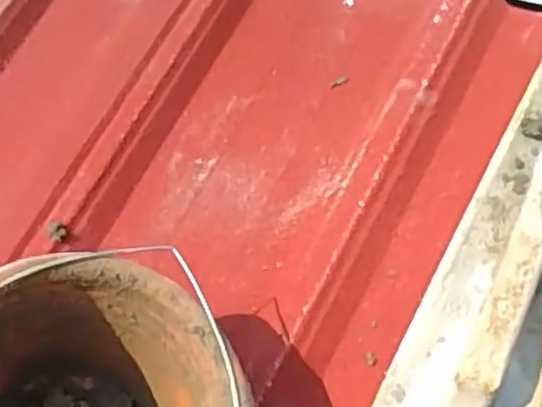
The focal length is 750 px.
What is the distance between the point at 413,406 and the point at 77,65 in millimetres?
541

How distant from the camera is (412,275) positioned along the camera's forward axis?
2.267ft

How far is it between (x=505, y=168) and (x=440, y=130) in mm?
95

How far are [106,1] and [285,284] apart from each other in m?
0.437

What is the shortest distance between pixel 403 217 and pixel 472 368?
20.0cm

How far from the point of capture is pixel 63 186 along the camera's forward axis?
0.770 meters

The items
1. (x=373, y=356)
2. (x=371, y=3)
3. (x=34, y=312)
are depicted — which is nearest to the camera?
(x=34, y=312)

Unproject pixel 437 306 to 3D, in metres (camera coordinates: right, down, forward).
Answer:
(0.133, 0.082, 0.615)

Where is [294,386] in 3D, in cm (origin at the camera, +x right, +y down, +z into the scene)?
(1.9, 15.7, 64.8)

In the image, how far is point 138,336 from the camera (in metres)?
0.597

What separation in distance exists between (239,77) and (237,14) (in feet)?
0.261

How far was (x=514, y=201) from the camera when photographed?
642mm

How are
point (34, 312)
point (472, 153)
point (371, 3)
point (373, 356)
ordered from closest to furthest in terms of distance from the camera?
point (34, 312), point (373, 356), point (472, 153), point (371, 3)

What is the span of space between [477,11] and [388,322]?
32.1 cm

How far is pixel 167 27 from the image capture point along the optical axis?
2.742ft

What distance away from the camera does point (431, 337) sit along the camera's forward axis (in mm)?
604

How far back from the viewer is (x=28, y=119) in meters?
0.845

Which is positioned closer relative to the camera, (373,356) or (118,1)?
(373,356)

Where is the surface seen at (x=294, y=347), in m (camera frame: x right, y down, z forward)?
(0.020, 0.124, 0.651)

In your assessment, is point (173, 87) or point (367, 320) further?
point (173, 87)

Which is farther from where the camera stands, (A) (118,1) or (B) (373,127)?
(A) (118,1)

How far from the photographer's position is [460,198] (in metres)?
0.712

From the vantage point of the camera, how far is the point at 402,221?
2.300 feet
